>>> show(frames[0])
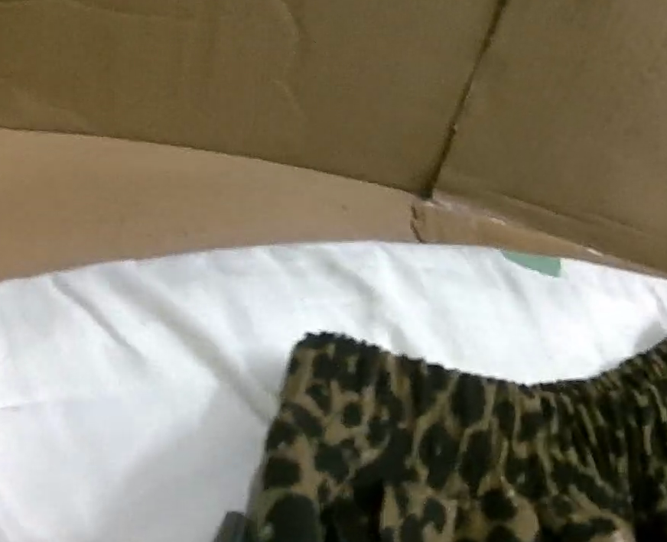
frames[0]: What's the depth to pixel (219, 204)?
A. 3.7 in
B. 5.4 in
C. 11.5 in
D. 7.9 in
C
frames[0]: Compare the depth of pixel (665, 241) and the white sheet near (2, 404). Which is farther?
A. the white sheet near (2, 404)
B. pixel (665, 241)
B
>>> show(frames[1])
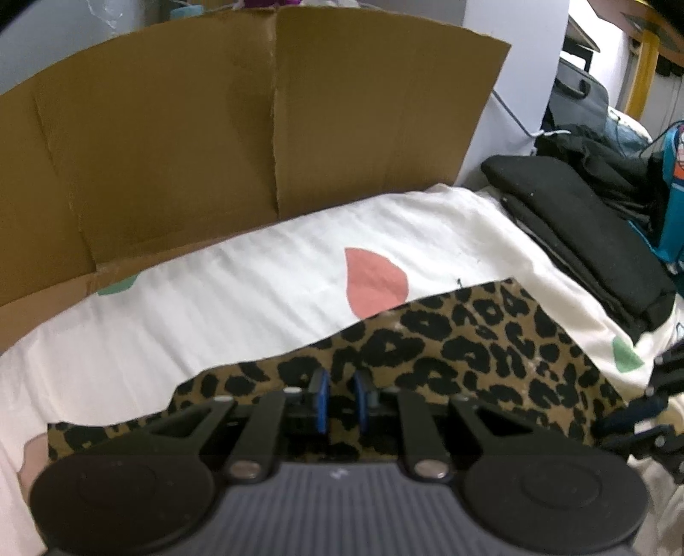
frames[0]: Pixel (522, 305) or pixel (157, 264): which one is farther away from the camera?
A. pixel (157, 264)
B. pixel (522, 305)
B
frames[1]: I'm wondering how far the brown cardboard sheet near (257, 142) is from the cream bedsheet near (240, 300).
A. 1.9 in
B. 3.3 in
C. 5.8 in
C
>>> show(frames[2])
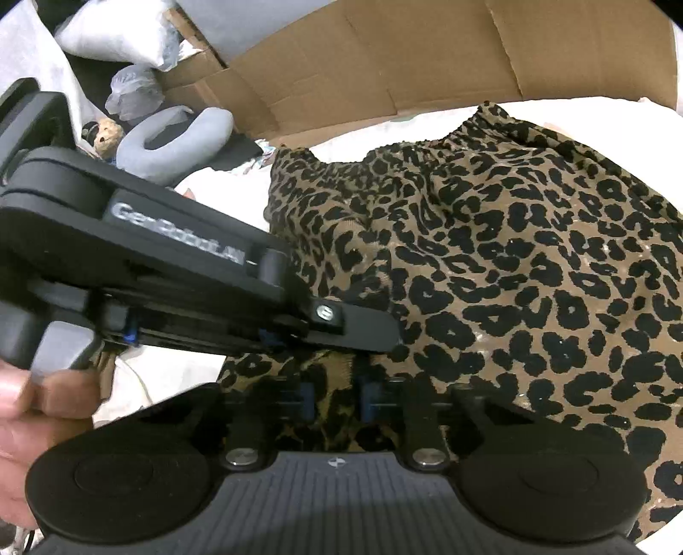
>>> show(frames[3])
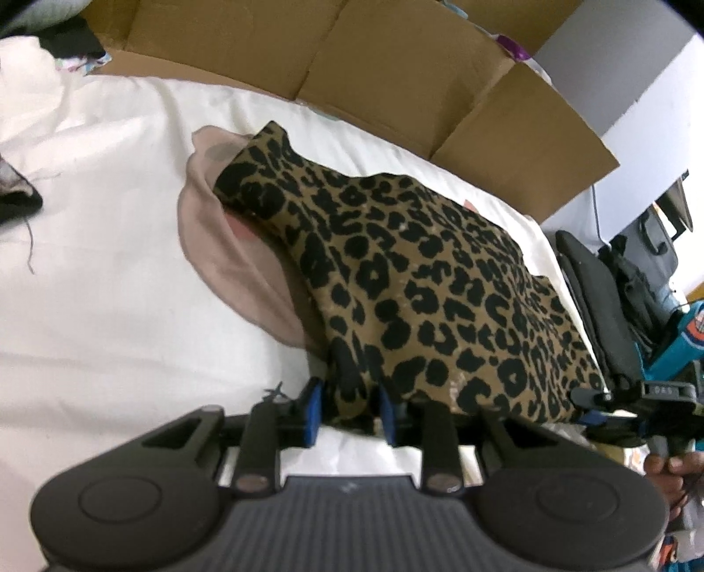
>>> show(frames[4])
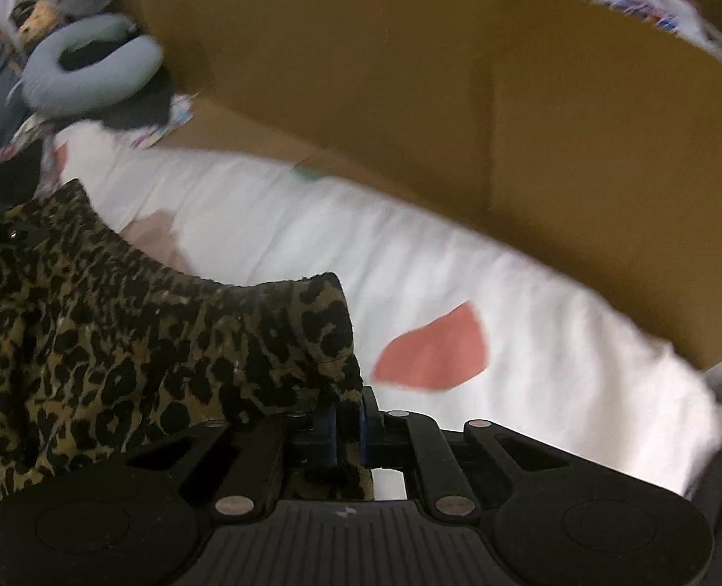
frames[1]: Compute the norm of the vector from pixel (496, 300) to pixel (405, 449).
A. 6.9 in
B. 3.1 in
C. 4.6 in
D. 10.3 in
A
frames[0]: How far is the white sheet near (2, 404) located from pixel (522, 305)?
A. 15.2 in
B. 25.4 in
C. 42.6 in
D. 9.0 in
D
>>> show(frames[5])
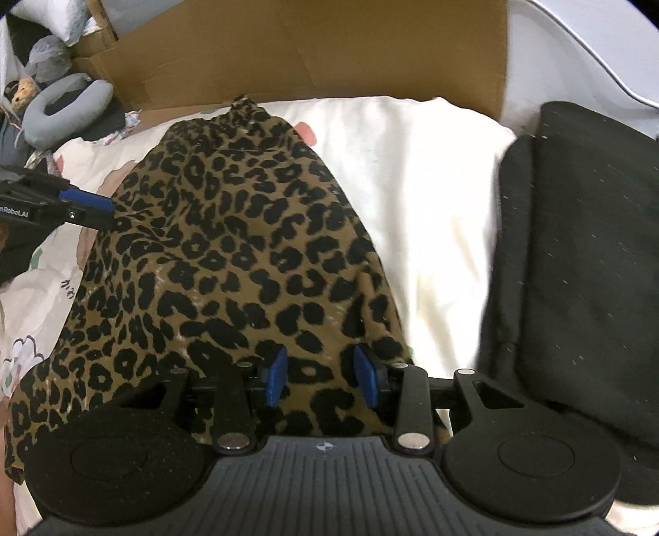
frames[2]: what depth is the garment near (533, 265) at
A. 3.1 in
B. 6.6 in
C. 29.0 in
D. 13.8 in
B
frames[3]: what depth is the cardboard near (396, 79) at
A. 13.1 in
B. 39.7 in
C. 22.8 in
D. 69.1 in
A
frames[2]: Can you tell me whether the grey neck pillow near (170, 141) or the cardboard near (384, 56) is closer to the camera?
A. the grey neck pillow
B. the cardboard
B
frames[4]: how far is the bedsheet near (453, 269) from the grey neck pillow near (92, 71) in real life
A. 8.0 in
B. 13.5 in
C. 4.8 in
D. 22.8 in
D
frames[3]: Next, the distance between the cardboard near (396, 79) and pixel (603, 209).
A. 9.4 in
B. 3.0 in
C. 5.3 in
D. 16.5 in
D
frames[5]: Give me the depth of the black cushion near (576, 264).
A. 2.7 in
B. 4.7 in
B
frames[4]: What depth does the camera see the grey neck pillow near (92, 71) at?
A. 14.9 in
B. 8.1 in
A
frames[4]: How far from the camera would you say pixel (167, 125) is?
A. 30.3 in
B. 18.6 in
B
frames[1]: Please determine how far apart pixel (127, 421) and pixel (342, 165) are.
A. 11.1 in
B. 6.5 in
A
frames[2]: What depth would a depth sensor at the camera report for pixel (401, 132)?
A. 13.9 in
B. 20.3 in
A
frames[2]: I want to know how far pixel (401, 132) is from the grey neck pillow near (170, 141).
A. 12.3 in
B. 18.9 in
B
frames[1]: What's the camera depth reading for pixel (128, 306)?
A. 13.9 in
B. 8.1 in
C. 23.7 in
B
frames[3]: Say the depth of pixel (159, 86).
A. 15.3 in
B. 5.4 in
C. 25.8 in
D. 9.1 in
D
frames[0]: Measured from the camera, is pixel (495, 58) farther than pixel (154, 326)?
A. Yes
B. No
A
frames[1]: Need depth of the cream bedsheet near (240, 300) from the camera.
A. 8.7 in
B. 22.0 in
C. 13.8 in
A
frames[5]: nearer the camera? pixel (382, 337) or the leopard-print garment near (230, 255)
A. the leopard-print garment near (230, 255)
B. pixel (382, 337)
B
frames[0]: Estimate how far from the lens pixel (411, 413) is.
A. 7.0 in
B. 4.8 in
A
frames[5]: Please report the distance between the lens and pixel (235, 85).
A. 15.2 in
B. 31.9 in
A
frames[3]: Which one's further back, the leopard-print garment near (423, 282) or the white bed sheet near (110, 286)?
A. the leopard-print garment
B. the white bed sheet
A
